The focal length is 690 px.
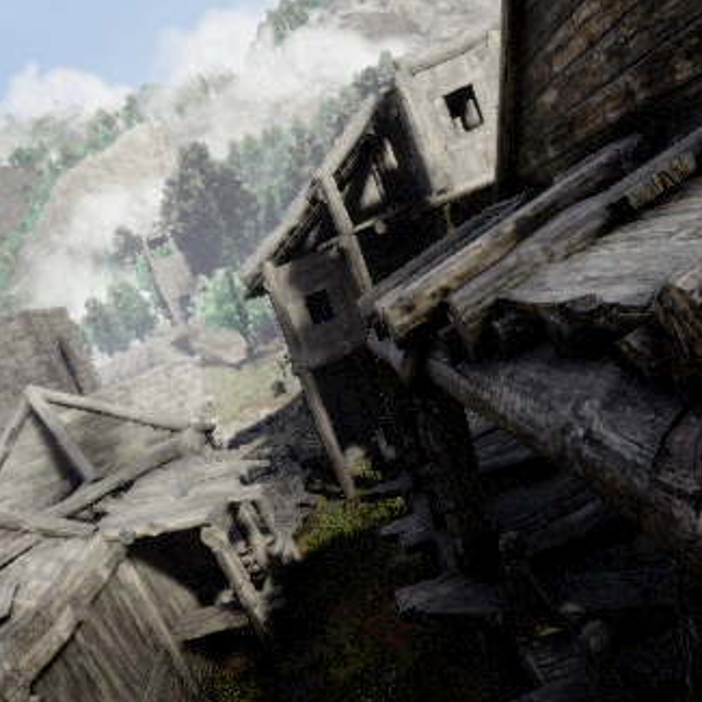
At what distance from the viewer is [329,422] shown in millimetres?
21983

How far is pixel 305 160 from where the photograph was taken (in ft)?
241

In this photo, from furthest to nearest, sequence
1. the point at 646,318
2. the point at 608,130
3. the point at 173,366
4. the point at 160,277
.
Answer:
the point at 160,277, the point at 173,366, the point at 608,130, the point at 646,318

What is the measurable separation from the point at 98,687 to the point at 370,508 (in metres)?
9.96

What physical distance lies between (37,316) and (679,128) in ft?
103

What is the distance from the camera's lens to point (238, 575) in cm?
1437

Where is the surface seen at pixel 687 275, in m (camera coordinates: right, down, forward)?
(1.00, -0.21, 2.13)

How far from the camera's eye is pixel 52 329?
1301 inches

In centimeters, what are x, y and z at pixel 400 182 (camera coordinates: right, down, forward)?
(145, -479, 2143)

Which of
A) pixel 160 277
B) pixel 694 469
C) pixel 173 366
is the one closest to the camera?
pixel 694 469

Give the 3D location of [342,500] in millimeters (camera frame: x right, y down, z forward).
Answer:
(-286, 4934, 22161)

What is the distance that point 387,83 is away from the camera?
17.6 m

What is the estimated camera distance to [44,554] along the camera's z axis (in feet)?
42.8

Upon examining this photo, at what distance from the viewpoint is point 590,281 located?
10.2 feet

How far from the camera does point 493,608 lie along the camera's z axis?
5547mm

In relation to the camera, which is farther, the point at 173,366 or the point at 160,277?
the point at 160,277

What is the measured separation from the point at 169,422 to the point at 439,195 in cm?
1178

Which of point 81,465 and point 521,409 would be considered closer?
point 521,409

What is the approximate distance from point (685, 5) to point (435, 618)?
5022mm

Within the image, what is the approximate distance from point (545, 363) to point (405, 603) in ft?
12.1

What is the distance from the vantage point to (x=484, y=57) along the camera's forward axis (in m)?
16.7

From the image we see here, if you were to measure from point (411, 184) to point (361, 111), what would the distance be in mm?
2207
